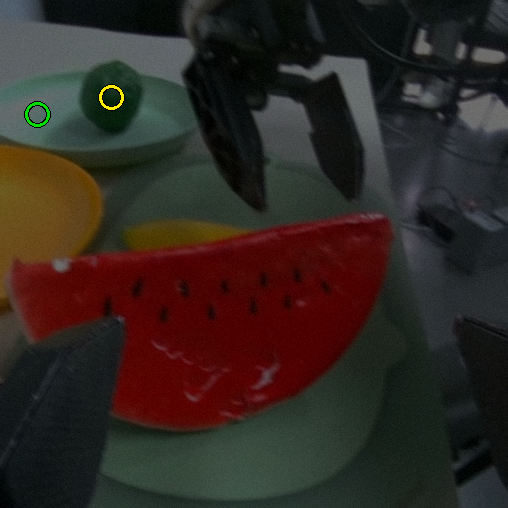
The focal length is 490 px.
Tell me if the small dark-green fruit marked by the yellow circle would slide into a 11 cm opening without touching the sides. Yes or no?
Yes.
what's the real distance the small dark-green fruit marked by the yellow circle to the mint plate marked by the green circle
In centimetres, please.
9 cm.
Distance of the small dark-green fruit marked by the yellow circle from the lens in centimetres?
41 cm.
